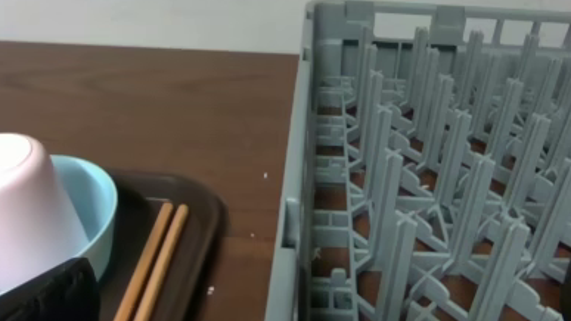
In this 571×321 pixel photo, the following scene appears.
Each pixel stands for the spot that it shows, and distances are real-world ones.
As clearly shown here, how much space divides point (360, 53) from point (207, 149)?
0.191m

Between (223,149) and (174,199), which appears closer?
(174,199)

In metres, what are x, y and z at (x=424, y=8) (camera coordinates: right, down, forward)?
(0.143, -0.157, 0.472)

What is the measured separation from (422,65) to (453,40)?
1.97 inches

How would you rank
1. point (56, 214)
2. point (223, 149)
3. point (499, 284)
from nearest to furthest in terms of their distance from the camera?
point (499, 284), point (56, 214), point (223, 149)

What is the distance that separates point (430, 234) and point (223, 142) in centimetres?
20.5

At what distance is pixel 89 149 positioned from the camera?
0.428 meters

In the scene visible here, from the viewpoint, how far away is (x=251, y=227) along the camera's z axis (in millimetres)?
352

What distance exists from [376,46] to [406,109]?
0.249ft

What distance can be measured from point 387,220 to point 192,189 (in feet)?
0.519

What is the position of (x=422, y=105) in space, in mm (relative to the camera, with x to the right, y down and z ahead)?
(130, -52, 443)

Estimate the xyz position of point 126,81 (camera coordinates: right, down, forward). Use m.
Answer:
(-0.175, -0.088, 0.538)

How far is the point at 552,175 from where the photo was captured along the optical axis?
1.251 feet

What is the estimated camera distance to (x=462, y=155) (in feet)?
1.073

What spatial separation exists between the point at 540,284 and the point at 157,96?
0.392 metres

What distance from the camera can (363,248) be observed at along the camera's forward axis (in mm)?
323

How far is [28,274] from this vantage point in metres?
0.270

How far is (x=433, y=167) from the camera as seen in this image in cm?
39.4

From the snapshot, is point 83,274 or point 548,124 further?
point 548,124

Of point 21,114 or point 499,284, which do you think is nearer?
point 499,284

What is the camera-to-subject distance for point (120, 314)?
28.4 cm

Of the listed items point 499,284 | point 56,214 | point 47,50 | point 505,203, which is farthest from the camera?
point 47,50

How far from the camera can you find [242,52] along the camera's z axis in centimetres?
61.0
